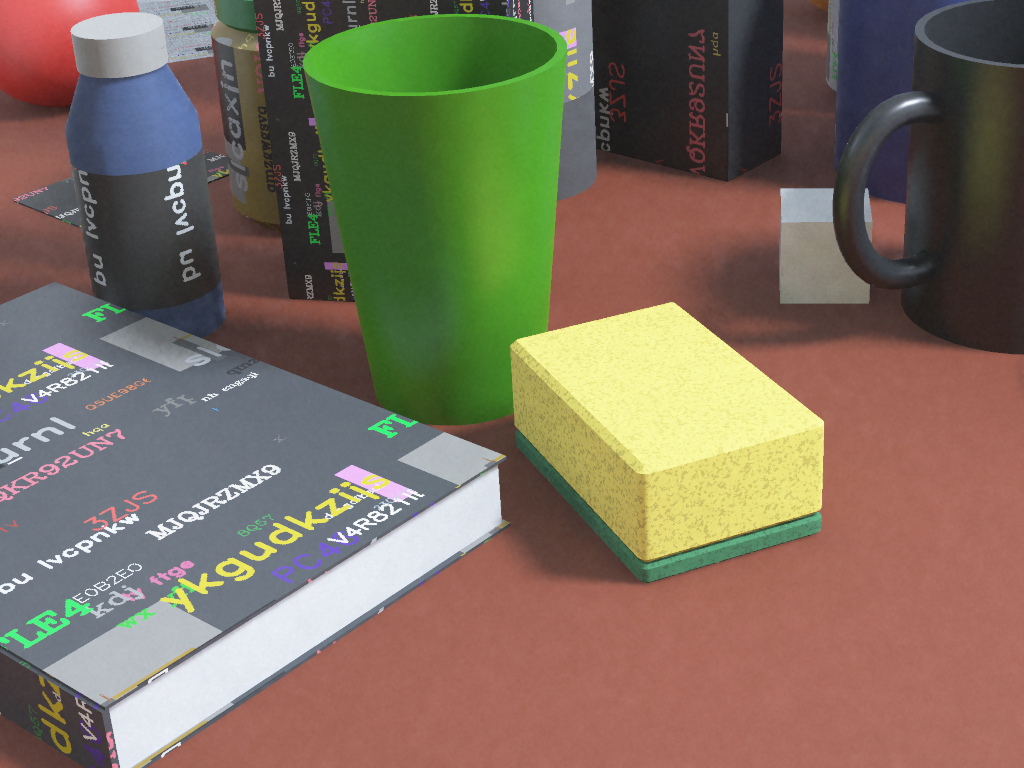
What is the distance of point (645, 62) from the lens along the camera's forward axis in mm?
748

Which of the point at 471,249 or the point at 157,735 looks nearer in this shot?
the point at 157,735

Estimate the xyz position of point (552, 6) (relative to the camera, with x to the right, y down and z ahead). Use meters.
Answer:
(0.015, -0.144, 0.700)

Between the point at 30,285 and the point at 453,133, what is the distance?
23.8cm

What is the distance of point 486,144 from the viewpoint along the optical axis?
0.525 meters

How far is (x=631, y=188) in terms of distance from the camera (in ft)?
2.440

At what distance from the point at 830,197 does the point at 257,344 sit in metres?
0.206

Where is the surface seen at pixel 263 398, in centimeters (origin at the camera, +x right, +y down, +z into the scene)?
(-7.4, 0.4, 55.0)

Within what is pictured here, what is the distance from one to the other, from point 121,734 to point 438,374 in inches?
6.88

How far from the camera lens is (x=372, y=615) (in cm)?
48.5

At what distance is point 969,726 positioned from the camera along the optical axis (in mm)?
433

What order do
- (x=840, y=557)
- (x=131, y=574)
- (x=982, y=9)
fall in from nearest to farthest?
(x=131, y=574)
(x=840, y=557)
(x=982, y=9)

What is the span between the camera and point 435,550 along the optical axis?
1.646 ft

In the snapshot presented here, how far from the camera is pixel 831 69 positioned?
0.817m

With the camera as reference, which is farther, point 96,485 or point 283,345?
point 283,345

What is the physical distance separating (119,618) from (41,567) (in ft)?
0.115

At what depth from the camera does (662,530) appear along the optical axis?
0.486 meters
